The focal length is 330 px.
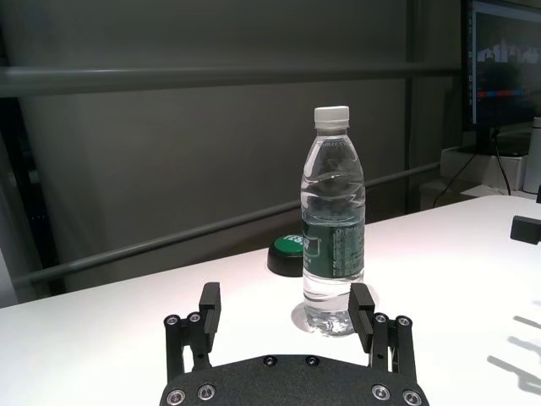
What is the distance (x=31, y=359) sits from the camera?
13.37 inches

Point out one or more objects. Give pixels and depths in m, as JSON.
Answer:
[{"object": "puck", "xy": [286, 252], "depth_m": 0.461}, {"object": "bottle", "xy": [334, 222], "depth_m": 0.301}]

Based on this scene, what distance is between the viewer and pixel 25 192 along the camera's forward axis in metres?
0.77

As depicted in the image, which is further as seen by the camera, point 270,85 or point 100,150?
point 270,85

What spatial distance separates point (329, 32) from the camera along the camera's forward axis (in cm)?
109.3

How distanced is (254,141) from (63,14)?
21.99 inches

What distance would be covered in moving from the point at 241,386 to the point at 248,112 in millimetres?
961

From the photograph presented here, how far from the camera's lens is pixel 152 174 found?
0.89m

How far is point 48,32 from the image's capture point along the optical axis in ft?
2.33

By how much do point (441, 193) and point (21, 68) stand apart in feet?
3.73

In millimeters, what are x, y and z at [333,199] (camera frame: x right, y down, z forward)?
(59, -3, 297)

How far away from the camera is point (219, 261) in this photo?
0.52 meters

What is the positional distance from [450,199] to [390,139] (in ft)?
1.31

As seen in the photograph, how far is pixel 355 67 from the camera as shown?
912 mm

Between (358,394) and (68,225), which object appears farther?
(68,225)

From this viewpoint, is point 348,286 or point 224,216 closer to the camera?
point 348,286

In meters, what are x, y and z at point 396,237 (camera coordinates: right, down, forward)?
(0.221, 0.059, 0.565)

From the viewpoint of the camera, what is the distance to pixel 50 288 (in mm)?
838
